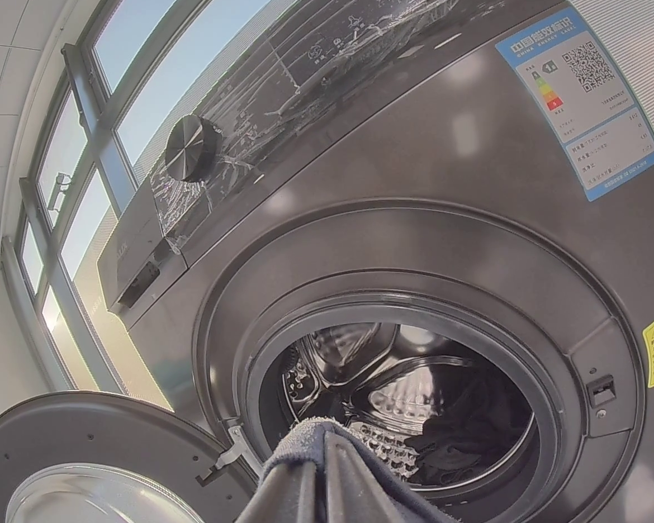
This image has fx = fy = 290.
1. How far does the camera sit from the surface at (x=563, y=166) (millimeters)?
I'd estimate 144 mm.
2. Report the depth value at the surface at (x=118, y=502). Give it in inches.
Roughly 8.6 in.
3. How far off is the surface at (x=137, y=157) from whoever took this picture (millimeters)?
Roughly 1350 mm.
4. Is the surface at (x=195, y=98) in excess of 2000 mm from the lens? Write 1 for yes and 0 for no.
0
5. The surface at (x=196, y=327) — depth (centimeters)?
Estimated at 30.0 cm.
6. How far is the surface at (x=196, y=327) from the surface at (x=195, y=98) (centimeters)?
Just about 126.3 cm.
